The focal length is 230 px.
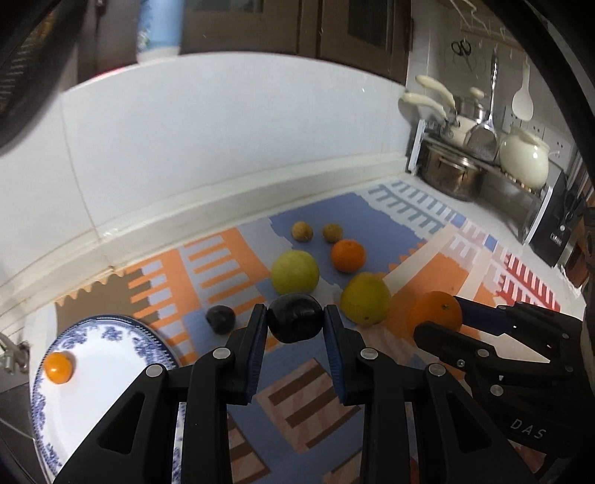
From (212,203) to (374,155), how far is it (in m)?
0.38

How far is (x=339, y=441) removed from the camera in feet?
0.41

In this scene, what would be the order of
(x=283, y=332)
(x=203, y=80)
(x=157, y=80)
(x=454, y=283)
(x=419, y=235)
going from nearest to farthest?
(x=283, y=332)
(x=157, y=80)
(x=203, y=80)
(x=454, y=283)
(x=419, y=235)

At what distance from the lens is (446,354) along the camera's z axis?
0.10m

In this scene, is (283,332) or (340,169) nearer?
(283,332)

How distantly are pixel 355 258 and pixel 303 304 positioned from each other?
14.5 centimetres

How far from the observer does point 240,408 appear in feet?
0.47

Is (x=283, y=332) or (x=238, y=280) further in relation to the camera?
(x=238, y=280)

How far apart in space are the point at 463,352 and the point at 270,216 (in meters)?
0.30

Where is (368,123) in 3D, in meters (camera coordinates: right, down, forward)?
(0.155, -0.270, 0.403)

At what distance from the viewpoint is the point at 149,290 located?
0.728 feet

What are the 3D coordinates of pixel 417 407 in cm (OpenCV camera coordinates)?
(4.4, 5.6, 6.0)

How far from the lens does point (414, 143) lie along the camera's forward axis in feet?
1.78

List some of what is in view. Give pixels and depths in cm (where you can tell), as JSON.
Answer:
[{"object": "dark plum", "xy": [295, 322], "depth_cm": 11.1}, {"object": "white tiled wall", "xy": [222, 141], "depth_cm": 26.7}, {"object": "small orange fruit", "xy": [58, 367]}, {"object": "blue-and-white plate", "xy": [111, 372]}, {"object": "white kettle", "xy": [524, 159]}, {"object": "patterned mat", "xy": [427, 268], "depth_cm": 27.2}]

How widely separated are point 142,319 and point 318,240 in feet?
0.78

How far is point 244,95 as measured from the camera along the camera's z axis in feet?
0.80

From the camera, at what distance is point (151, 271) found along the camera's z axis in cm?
24.0

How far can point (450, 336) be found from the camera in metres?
0.10
